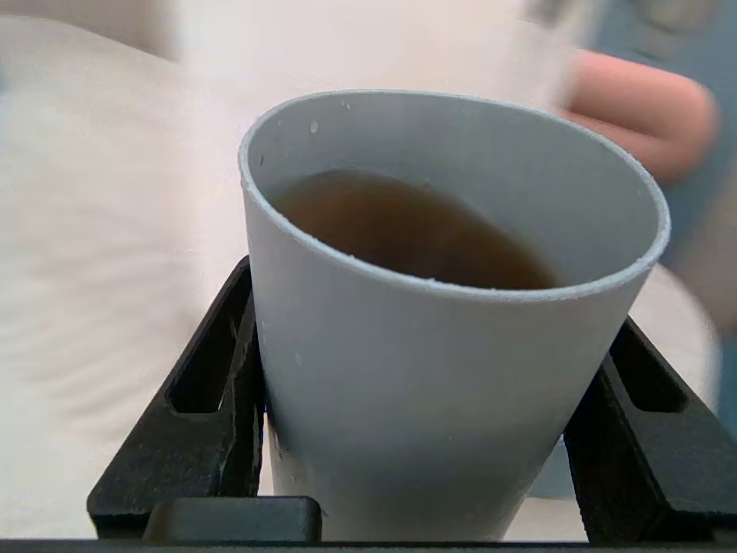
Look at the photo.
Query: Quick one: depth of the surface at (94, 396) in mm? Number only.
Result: 323
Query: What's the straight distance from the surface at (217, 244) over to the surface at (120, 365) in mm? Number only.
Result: 121
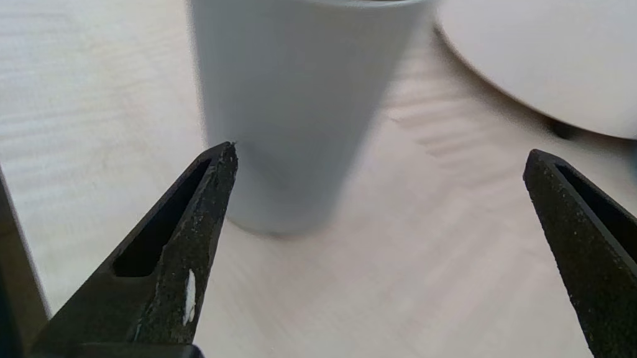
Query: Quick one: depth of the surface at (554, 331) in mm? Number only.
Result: 174
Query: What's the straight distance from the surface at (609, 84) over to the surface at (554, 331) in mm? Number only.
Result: 172
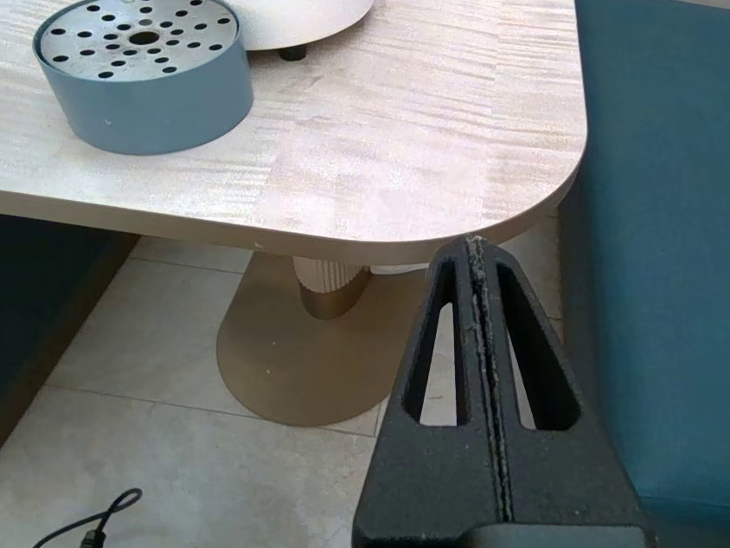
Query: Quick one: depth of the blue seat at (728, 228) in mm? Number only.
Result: 663
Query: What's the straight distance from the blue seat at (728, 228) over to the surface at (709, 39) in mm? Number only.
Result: 506
